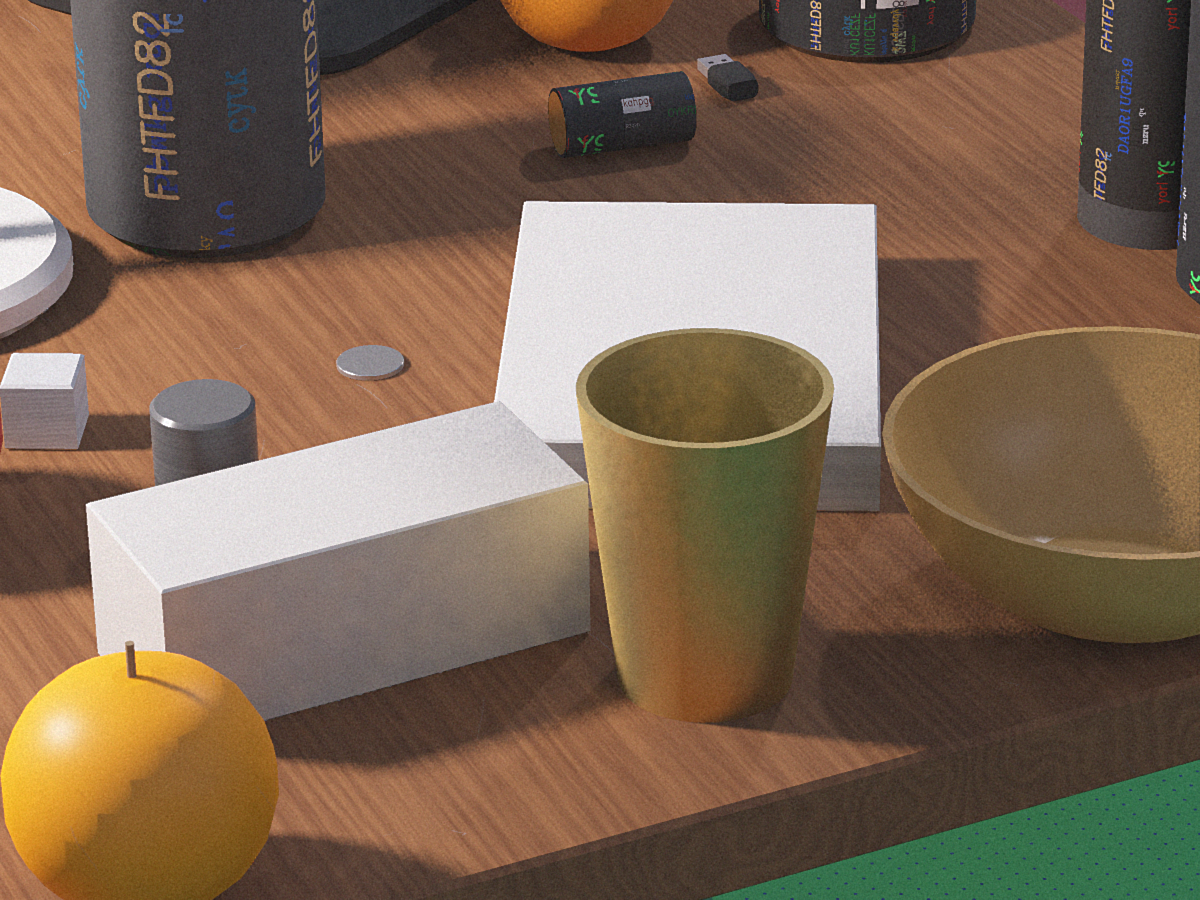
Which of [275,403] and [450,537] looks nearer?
[450,537]

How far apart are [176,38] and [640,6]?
23.8 centimetres

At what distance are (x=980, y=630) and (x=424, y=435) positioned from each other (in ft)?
0.579

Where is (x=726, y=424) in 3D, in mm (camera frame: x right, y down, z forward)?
(37, -7, 1262)

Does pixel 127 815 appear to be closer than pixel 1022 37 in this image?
Yes

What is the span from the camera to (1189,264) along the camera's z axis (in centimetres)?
146.6

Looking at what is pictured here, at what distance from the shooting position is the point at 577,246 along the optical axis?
146.8 cm

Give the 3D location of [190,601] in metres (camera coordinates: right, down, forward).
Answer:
(-0.116, 0.043, 1.219)

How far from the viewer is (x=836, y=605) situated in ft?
4.276

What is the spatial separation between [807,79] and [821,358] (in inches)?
11.08

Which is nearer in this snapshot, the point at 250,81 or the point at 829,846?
the point at 829,846

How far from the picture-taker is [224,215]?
1507 millimetres

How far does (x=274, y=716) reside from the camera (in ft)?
4.100

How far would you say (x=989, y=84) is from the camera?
1.644 meters

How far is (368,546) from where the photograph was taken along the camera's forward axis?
1.239m

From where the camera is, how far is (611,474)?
3.971 ft

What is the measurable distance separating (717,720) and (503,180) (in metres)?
0.379
